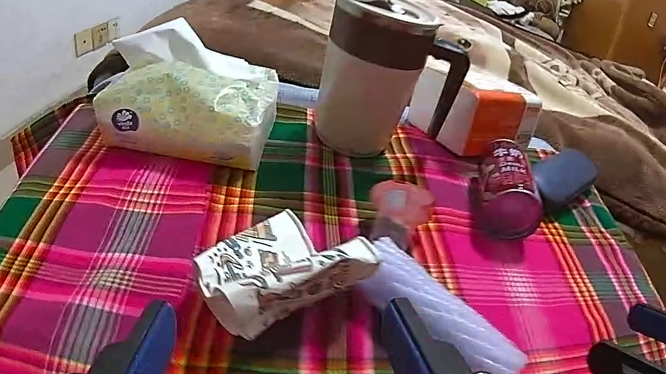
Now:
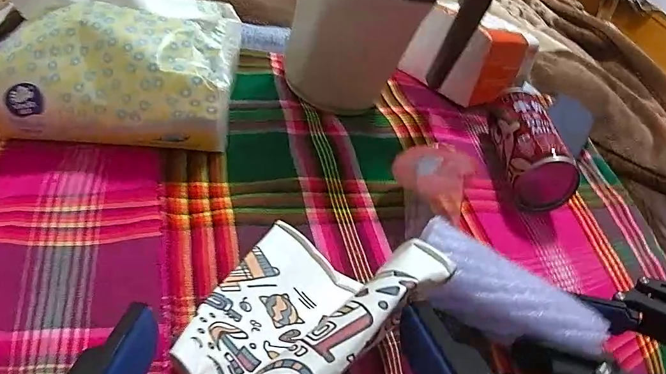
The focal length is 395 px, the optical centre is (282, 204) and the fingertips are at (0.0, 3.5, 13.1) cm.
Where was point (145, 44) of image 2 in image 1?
[208, 93]
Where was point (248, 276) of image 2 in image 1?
[255, 235]
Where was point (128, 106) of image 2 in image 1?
[193, 132]
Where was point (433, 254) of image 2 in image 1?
[367, 247]
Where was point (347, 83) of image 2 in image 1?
[356, 132]
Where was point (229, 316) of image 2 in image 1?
[235, 254]
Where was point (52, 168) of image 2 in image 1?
[138, 167]
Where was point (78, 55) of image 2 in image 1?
[164, 95]
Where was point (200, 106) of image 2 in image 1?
[238, 136]
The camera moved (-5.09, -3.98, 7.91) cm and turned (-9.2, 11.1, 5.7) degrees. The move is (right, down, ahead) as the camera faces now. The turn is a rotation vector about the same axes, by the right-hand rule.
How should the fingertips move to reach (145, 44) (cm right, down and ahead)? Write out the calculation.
Same point in image 1: (208, 93)
Lens distortion: too large to triangulate
Depth by eye: about 16.4 cm
Right of the camera: about -6.3 cm
Down from the camera: about -7.4 cm
Offset = (right, down, depth) - fingertips = (-6.3, -7.4, 16.4) - (0.0, 3.5, 13.1) = (-6.3, -10.9, 3.3) cm
Between the fingers? no
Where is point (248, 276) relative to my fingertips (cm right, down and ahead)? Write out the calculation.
Same point in image 1: (255, 235)
Lens distortion: small
Without the rotation = (255, 235) rotated by (9.2, -11.1, -5.7) degrees = (176, 178)
Disparity in y = 178 - 276 = -98 px
Pixels from centre = 178 - 204 = -26 px
Depth = (focal length * move down - pixels from centre * move ahead) / disparity = (395 * (-3.98) - (-26) * 7.91) / (-98) = (-1572.1 - (-205.66)) / (-98) = -1366.44 / (-98) = 13.9 cm
Right of the camera = (x - centre x) * depth / focal length = (248 - 282) * 13.9 / 395 = -1.2 cm
Down from the camera = (y - centre y) * depth / focal length = (276 - 204) * 13.9 / 395 = 2.5 cm
Offset = (right, down, depth) - fingertips = (-1.2, 2.5, 13.9) - (0.0, 3.5, 13.1) = (-1.2, -1.0, 0.8) cm
Between the fingers? maybe
